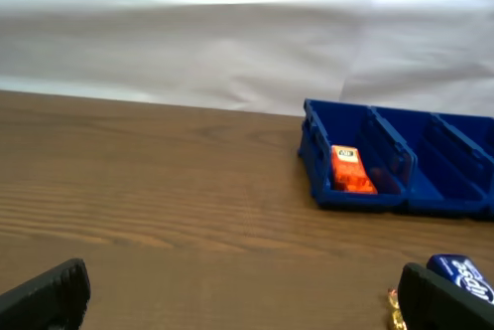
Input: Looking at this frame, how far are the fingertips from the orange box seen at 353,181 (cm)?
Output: 32.6 centimetres.
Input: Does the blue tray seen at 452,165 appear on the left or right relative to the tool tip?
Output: Right.
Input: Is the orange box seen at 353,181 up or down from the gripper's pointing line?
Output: Down.
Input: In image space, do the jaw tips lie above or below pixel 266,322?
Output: Above.
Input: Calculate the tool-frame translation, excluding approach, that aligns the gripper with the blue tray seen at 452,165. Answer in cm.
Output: 26.6 centimetres to the right / 11.9 centimetres down.
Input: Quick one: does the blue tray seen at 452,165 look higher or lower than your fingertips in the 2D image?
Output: Higher.
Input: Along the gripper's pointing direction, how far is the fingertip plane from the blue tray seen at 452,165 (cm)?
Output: 32.5 centimetres.
